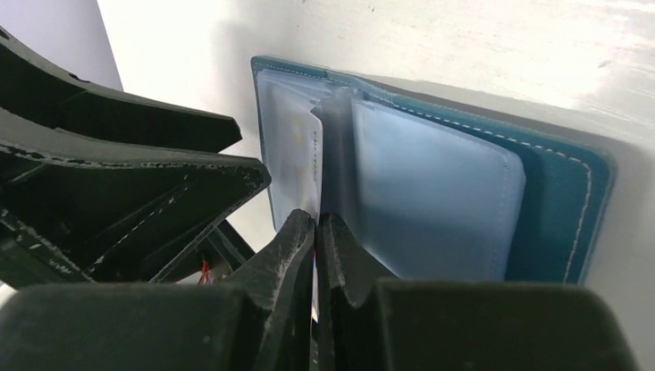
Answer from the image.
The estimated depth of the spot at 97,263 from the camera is 14 cm.
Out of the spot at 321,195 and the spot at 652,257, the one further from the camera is the spot at 321,195.
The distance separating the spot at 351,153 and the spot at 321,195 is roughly 2 cm.
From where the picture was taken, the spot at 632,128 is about 8 cm away.
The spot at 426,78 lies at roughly 11 cm from the camera.
